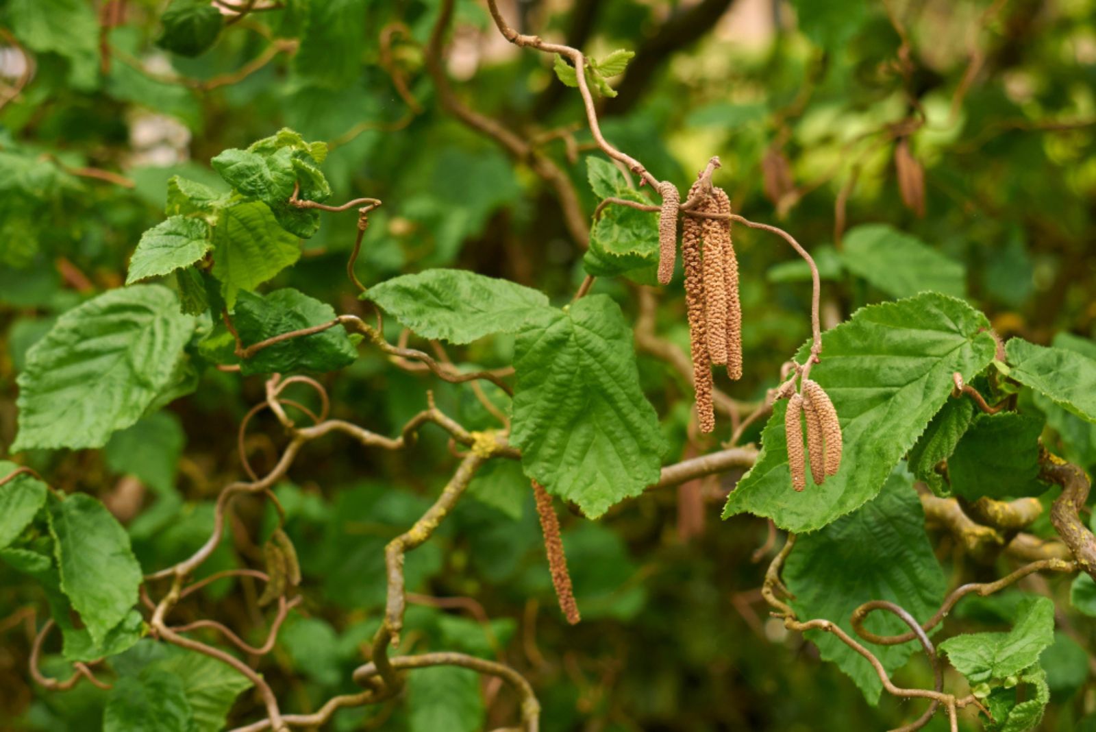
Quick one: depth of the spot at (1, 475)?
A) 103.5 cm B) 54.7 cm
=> B
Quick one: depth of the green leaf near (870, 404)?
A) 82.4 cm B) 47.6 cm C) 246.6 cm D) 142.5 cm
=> B
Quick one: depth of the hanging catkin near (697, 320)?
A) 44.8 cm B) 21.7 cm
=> A
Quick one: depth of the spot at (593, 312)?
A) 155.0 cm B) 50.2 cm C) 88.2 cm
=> B
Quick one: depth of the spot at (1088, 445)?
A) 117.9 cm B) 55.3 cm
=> B
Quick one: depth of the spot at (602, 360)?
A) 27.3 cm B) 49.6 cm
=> B
